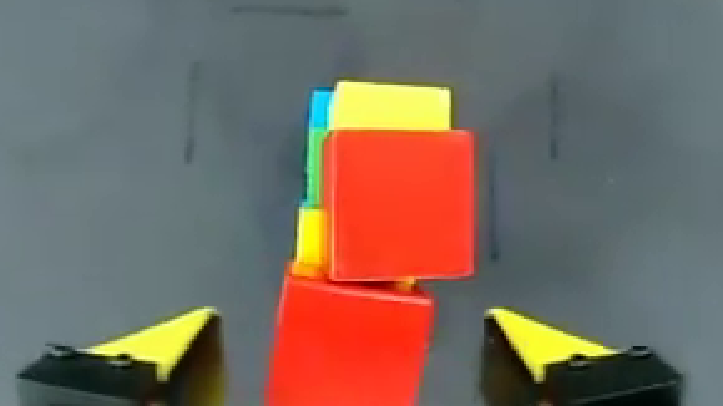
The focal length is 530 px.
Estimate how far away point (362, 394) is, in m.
0.10
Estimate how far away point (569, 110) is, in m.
0.24
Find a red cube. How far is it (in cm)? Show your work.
Position in the image: (395, 185)
Opposite edges: (325, 205), (472, 205)
Apparent span = 472 - 325 = 147 px
Real span ≈ 3.0 cm
Depth = focal length · real span / apparent span = 530 · 3.0 / 147 = 10.8 cm
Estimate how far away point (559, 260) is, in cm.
22.8
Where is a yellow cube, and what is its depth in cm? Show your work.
Position in the image: (362, 103)
Opposite edges: (332, 104), (450, 104)
Apparent span = 450 - 332 = 118 px
Real span ≈ 3.0 cm
Depth = focal length · real span / apparent span = 530 · 3.0 / 118 = 13.5 cm
